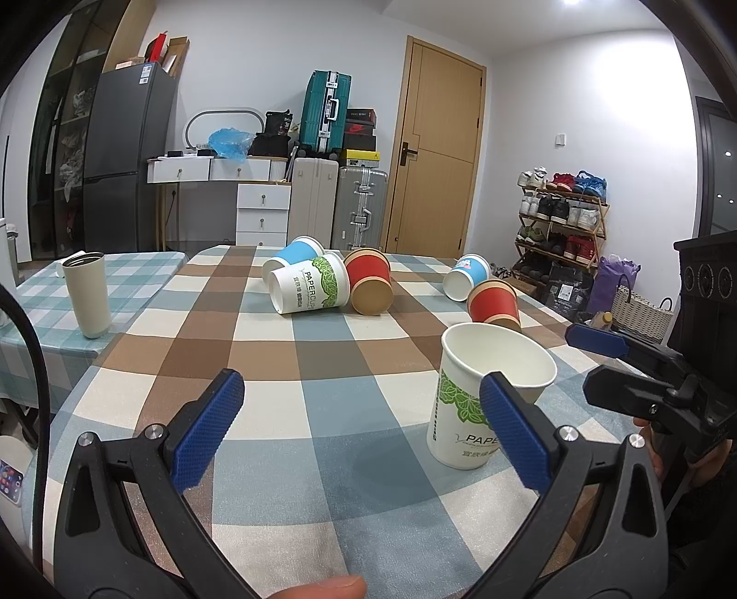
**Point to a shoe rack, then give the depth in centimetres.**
(x=560, y=221), 156.0 centimeters

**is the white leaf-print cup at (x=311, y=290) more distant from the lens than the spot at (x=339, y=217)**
No.

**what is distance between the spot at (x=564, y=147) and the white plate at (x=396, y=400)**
No white plate in view, so I can't say.

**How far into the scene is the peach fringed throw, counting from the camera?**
I don't see the peach fringed throw anywhere in the frame.

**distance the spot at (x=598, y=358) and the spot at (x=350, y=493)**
39.3 centimeters.

